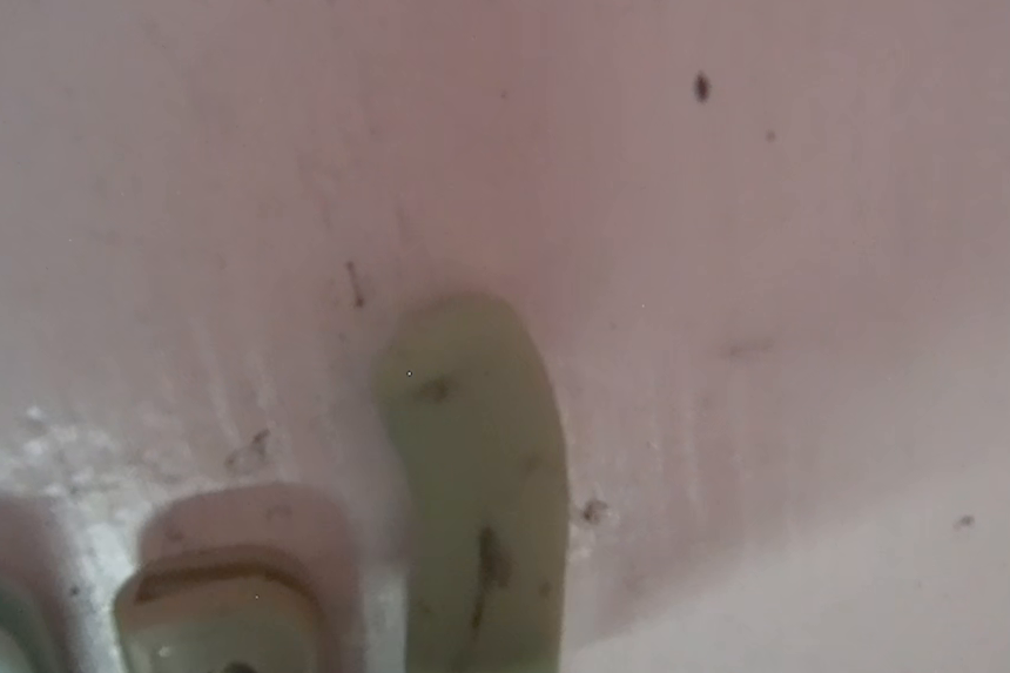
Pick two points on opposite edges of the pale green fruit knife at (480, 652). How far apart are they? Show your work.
Physical size ≈ 1.8 cm
Endpoints: (407, 657), (559, 648)
Size in pixels = √((559 − 407)² + (657 − 648)²) = 152 px
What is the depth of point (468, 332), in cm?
8.2
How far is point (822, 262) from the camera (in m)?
0.092
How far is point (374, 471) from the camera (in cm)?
9.2
